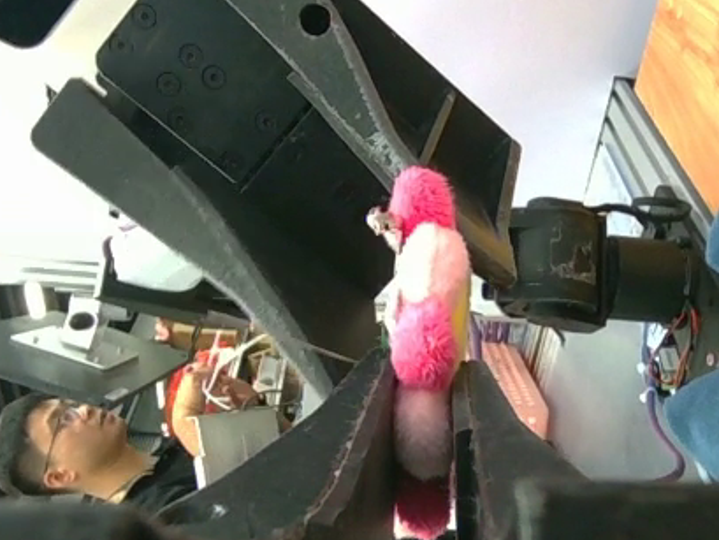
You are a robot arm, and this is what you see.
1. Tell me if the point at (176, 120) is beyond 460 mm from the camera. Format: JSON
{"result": false}
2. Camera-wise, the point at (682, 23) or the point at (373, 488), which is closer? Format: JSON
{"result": "point at (373, 488)"}
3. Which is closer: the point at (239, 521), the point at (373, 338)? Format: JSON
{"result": "point at (239, 521)"}
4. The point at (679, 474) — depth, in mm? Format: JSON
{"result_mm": 532}
